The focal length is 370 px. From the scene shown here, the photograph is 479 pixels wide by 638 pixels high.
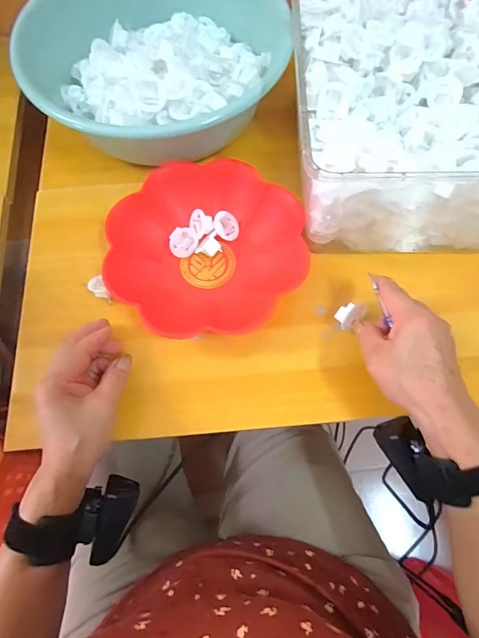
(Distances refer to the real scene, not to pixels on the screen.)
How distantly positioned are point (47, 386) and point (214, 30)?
48.1cm

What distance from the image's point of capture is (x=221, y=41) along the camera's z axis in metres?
0.47

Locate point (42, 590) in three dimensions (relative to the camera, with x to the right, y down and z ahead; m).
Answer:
(-0.148, 0.204, 0.274)

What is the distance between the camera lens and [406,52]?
0.38 meters

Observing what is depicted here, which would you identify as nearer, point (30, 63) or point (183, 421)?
point (183, 421)

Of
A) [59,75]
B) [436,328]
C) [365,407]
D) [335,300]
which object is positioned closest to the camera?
[436,328]

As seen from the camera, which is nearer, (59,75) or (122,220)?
(122,220)

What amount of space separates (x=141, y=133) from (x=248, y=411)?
0.30 meters

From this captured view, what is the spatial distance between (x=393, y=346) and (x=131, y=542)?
1.120 feet

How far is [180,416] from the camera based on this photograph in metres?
0.36

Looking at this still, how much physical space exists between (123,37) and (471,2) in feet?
1.28

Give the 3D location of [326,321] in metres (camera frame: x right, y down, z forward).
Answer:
(0.090, 0.003, 0.379)

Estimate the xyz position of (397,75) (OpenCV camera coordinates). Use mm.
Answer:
(166, -256, 383)

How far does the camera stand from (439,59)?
0.39 m

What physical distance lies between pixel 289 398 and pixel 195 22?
1.585 feet

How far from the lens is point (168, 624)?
0.678 ft

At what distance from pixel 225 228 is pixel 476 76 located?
31.4cm

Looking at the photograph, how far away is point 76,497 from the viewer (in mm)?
299

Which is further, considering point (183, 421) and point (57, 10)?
point (57, 10)

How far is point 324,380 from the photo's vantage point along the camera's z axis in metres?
0.36

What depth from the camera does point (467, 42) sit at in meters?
0.40

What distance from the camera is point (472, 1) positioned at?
39.1 centimetres

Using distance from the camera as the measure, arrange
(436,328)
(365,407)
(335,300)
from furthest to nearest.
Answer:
(335,300)
(365,407)
(436,328)
